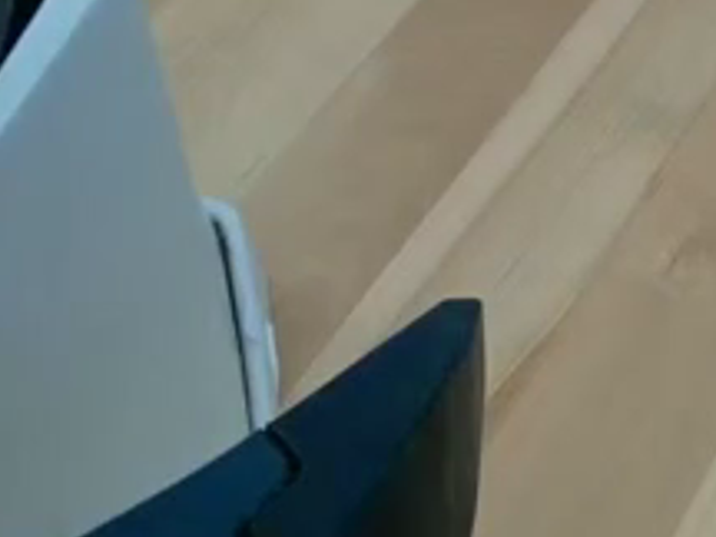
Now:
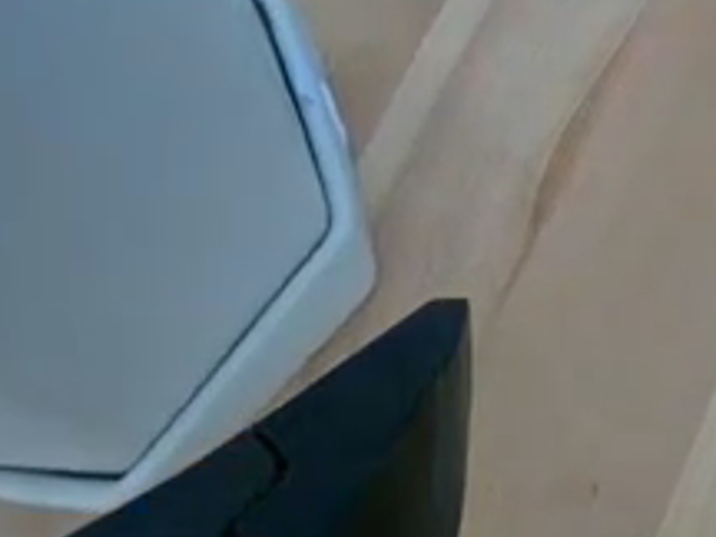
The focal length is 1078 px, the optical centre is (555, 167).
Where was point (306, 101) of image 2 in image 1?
[249, 338]
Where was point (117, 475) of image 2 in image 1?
out of view
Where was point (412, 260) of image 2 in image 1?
hidden
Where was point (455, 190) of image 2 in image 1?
hidden
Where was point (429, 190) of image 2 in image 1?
hidden
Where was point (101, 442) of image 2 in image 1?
out of view
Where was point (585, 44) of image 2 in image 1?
[520, 323]
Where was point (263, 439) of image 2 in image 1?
on the gripper
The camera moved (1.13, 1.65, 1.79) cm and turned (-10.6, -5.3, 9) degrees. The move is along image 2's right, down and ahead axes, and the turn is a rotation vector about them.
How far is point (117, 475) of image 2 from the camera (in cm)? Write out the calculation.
In image 1: out of view, so can't triangulate
Depth ≈ 20.1 cm
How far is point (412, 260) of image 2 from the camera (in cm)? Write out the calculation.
In image 1: hidden, so can't triangulate
Depth ≈ 23.2 cm
